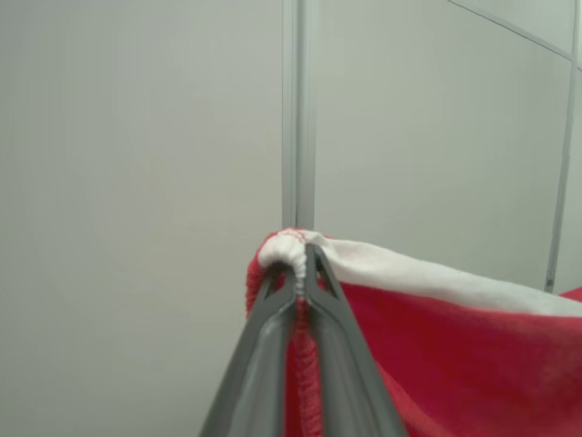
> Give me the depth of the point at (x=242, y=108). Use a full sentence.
The point at (x=242, y=108) lies at roughly 52.4 cm from the camera.
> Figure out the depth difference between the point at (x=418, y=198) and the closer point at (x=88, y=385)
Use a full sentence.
How much farther the point at (x=418, y=198) is than the point at (x=88, y=385) from the camera: 22.8 cm.
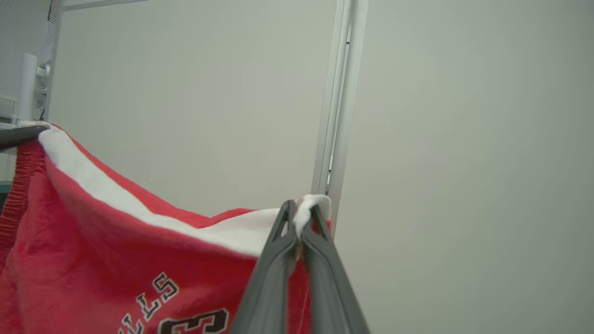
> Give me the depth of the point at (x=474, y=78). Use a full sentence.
The point at (x=474, y=78) lies at roughly 48.0 cm from the camera.
